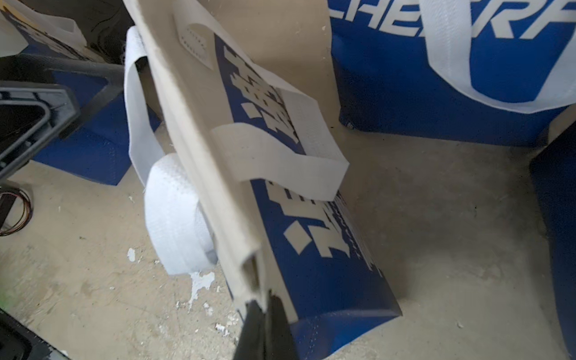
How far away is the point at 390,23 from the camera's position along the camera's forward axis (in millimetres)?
201

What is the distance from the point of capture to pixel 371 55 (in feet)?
0.759

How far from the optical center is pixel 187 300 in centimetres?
35.0

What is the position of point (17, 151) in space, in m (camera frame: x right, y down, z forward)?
(-0.148, -0.014, 0.151)

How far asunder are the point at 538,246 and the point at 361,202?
148 millimetres

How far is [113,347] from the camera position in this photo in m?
0.358

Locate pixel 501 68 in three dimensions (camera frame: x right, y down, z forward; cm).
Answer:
(13.7, -6.9, 20.2)

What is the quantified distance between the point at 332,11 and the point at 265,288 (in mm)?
202

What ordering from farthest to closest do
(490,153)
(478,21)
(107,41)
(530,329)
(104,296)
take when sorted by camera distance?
(107,41), (104,296), (490,153), (530,329), (478,21)

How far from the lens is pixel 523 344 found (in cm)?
27.4

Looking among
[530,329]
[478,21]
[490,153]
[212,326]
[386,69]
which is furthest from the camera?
[212,326]

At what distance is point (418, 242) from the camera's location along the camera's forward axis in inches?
12.19

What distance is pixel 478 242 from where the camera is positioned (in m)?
0.298

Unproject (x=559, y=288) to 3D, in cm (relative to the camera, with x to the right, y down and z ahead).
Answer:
(20.4, 7.4, 25.8)

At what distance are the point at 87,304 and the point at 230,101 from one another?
1.239 ft

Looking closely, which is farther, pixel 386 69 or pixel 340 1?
pixel 386 69

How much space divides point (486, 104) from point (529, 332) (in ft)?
0.593

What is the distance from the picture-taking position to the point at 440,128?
28.4 cm

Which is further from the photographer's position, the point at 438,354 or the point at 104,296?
the point at 104,296

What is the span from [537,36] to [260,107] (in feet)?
0.542

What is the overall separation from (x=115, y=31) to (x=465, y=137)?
1.542 feet

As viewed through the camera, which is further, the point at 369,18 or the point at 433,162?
the point at 433,162

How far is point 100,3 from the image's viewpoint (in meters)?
0.438
